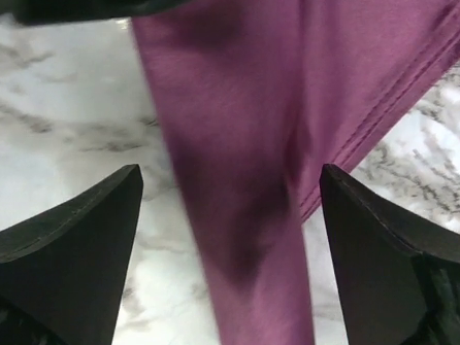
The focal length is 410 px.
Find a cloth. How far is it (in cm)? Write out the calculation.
Pixel: (283, 72)
Edge pixels: (133, 22), (365, 155)
Apparent size = sqrt((365 - 133)^2 + (155 - 22)^2) = 267 px
True size ≈ 10.4 cm
Depth = focal length * true size / apparent size = 410 * 10.4 / 267 = 16.0 cm
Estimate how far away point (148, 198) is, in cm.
17.6
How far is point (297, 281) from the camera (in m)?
0.171
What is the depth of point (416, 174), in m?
0.173
